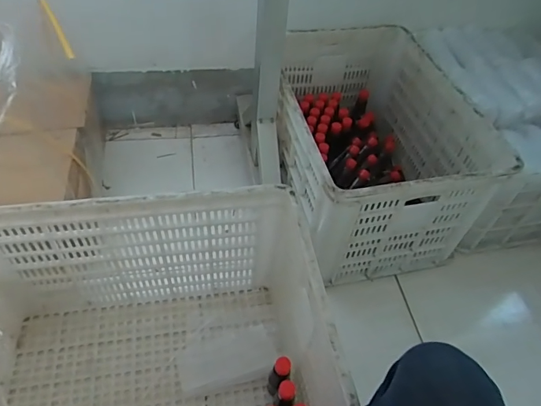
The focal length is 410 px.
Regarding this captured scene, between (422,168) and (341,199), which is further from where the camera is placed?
(422,168)

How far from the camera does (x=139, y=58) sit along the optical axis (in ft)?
4.016

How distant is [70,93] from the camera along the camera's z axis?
98.4 centimetres

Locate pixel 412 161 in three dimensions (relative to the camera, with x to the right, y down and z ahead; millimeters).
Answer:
(417, -121, 1219)

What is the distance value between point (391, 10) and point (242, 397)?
1273 mm

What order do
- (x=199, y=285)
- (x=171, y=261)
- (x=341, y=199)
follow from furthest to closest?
(x=199, y=285)
(x=171, y=261)
(x=341, y=199)

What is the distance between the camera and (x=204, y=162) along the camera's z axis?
127.6 cm

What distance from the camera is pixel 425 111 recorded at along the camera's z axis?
3.675 feet

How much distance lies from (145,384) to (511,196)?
35.41 inches

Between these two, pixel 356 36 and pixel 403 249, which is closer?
pixel 403 249

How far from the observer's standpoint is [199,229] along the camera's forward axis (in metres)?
0.806

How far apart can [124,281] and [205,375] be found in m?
0.266

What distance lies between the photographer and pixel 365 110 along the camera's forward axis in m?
1.329

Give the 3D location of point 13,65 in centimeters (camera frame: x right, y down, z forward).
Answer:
(-48.5, -25.9, 78.3)

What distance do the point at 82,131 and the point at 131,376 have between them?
0.573 metres

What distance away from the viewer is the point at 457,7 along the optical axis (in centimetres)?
123.3

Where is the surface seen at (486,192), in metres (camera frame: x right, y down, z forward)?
(0.468, -0.022, 0.896)

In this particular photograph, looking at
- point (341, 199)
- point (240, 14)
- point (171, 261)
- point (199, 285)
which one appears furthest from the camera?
point (240, 14)

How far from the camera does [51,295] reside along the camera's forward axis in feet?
3.098

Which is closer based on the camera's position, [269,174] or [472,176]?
[472,176]

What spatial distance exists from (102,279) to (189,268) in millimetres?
184

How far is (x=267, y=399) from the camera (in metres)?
0.844

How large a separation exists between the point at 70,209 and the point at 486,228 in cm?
94.5
